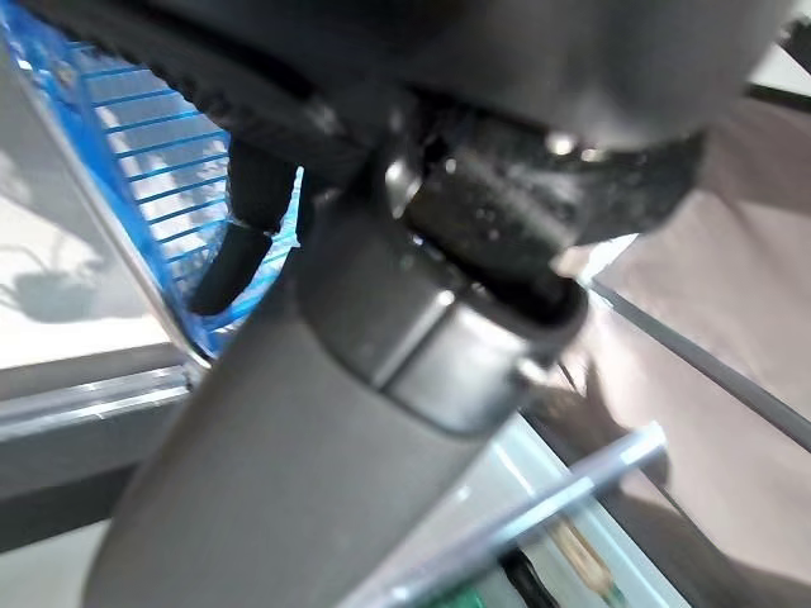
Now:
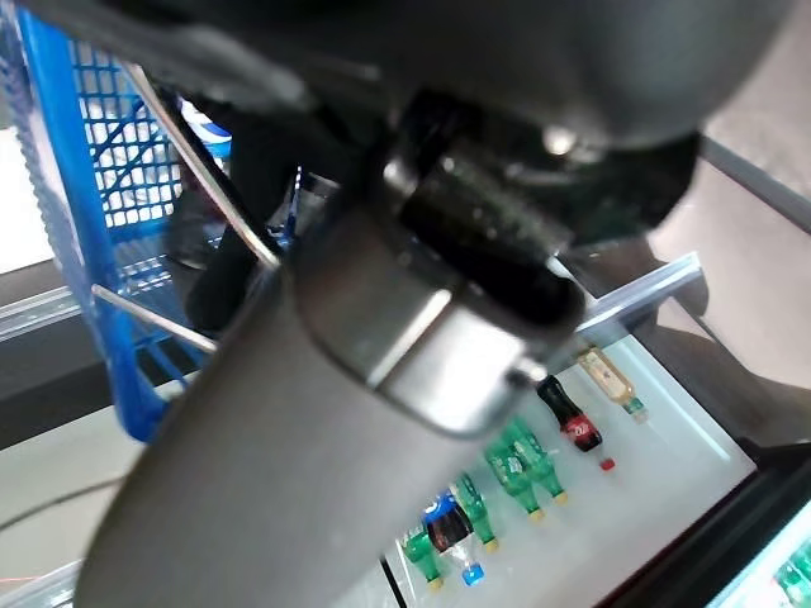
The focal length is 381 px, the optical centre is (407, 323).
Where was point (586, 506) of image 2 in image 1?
out of view
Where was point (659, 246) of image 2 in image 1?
[617, 410]
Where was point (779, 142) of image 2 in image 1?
[720, 329]
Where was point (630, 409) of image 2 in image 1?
[611, 603]
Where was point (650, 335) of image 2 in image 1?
[617, 502]
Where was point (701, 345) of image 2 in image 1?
[666, 514]
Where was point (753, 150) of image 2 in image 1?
[697, 333]
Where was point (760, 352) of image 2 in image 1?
[729, 532]
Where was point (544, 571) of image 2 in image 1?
out of view
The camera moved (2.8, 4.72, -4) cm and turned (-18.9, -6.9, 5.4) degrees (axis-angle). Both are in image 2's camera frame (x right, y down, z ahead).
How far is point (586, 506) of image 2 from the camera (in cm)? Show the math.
Same point in image 1: out of view, so can't triangulate
Depth ≈ 75.5 cm
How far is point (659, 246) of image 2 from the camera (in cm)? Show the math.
Same point in image 1: (617, 410)
Lens distortion: small
Corrected for the turn = (617, 410) rotated by (18.9, 6.9, -5.4) degrees = (680, 261)
Parallax in x = 680 − 659 = 21 px
Pixels from centre = 680 − 407 = 273 px
Depth = (focal length × move right − pixels from centre × move ahead) / parallax = (381 × 2.8 − 273 × (-4)) / 21 = (1066.8 − (-1092)) / 21 = 2158.8 / 21 = 102.8 cm
